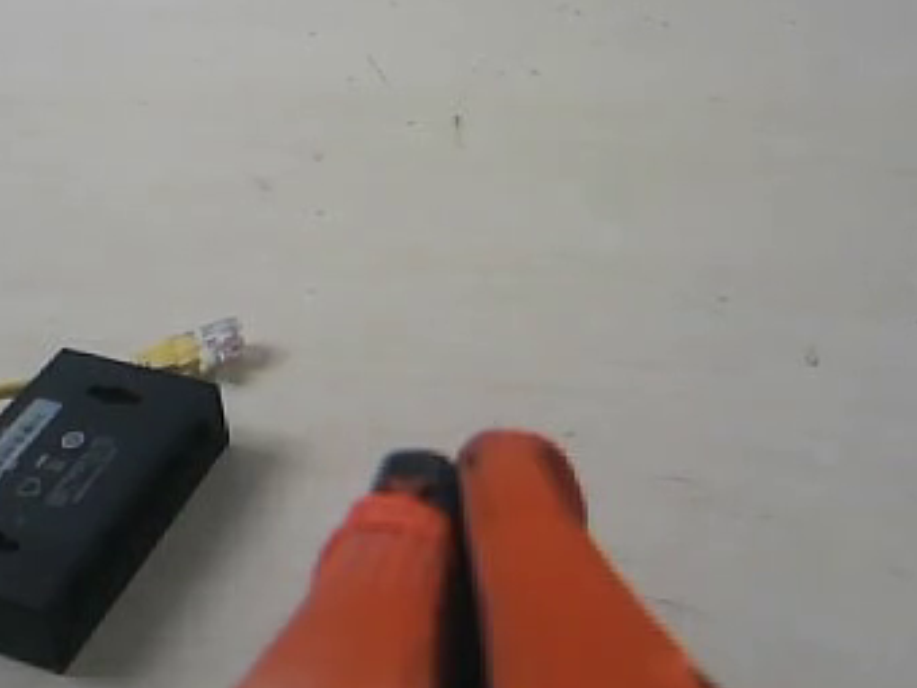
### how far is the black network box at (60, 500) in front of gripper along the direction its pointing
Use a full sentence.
Depth-wise, along the approach, the black network box at (60, 500) lies in front of the fingers by 197 millimeters.

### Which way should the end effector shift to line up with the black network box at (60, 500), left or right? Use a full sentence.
Relative to my fingers, the black network box at (60, 500) is on my left.

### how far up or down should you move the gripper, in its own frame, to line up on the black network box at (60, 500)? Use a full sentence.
For the arm to point straight at the black network box at (60, 500), its up/down shift in the gripper's own frame is 122 millimeters down.

